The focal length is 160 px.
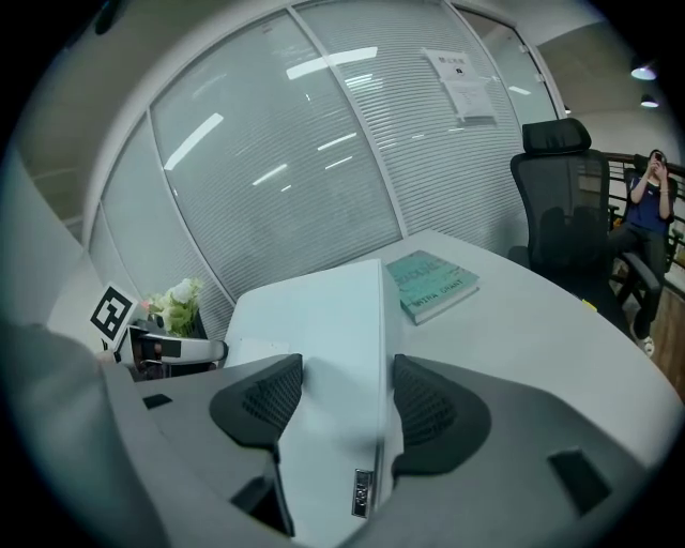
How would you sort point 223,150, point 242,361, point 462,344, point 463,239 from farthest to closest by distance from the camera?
point 463,239 > point 223,150 > point 462,344 > point 242,361

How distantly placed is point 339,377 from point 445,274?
1.189 feet

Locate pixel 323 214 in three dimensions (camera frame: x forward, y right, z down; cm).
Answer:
(77.6, -10.9, -30.0)

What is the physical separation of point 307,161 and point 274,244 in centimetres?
45.5

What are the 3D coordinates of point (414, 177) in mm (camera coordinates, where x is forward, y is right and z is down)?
(710, 348, -492)

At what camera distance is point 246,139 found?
59.5cm

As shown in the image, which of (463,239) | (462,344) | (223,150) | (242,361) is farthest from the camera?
(463,239)

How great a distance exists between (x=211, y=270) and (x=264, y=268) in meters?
0.38

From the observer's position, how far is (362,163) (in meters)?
0.68

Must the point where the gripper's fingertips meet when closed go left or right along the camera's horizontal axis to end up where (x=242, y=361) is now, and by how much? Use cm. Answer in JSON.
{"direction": "left", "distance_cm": 10.9}

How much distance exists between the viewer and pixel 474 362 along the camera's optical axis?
194mm

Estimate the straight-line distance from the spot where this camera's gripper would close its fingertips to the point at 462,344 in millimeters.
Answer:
251

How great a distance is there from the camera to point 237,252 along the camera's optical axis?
2.694ft

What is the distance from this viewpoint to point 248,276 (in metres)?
0.88

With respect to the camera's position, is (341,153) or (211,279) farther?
(211,279)

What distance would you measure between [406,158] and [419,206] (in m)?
0.25

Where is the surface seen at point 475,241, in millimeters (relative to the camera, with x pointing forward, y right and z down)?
(850, 818, -210)

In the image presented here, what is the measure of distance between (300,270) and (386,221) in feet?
1.76

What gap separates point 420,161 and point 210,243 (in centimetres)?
124.2

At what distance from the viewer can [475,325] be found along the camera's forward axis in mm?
245

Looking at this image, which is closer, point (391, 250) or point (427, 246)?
point (427, 246)

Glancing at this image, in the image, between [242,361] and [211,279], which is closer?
[242,361]

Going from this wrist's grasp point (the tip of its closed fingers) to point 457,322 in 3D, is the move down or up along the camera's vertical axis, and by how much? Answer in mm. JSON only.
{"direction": "down", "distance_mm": 40}

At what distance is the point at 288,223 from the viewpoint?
78.1cm

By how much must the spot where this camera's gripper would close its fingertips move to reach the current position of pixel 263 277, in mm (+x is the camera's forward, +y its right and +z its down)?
(783, -471, -35)

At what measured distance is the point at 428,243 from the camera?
631 mm

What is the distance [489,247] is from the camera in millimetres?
870
